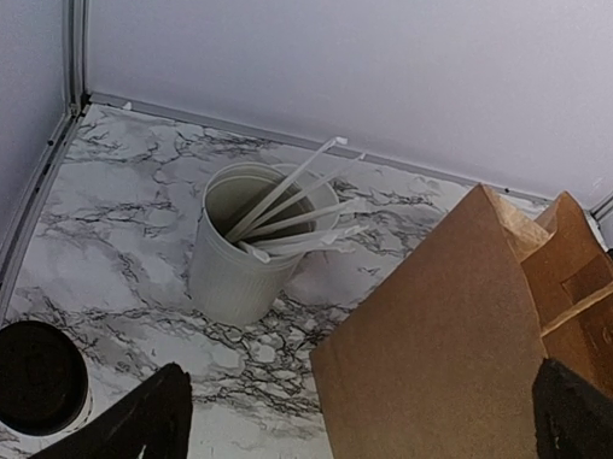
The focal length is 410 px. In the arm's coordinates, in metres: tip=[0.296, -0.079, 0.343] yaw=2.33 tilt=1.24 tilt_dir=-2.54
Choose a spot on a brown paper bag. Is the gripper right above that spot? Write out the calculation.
Brown paper bag: at (426, 374)
Going straight down, the gripper lands at: (219, 457)
Gap right in the picture: about 0.103 m
Gap up in the picture: about 0.049 m
Picture right, in the arm's axes = (cos(yaw), sin(yaw)) = (cos(2.33), sin(2.33)) = (-0.688, 0.725)
Picture up, in the arm's axes = (-sin(yaw), cos(yaw)) = (-0.725, -0.688)
Move = gap right * picture right + gap up * picture up = 0.103 * (-0.688, 0.725) + 0.049 * (-0.725, -0.688) = (-0.106, 0.041) m
New position = tip + move = (0.296, -0.079) + (-0.106, 0.041) = (0.190, -0.038) m
Distance to move = sqrt((-0.106)^2 + 0.041^2) = 0.114 m
Lined up (within 0.02 m)? 0.114 >= 0.02, so no
